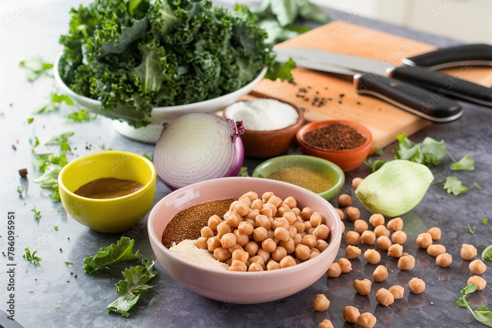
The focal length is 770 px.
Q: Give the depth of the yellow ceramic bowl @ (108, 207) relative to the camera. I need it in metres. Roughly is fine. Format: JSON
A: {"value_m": 0.59}
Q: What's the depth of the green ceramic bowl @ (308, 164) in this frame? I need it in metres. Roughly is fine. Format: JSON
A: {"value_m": 0.69}
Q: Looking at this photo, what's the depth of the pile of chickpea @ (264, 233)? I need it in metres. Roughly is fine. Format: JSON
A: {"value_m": 0.56}
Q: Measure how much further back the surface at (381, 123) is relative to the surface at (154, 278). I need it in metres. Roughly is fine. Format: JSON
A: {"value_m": 0.19}
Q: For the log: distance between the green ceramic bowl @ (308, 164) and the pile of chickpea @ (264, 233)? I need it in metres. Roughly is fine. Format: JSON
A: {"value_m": 0.15}
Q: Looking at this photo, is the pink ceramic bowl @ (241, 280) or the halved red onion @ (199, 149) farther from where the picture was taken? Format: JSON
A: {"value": "halved red onion"}
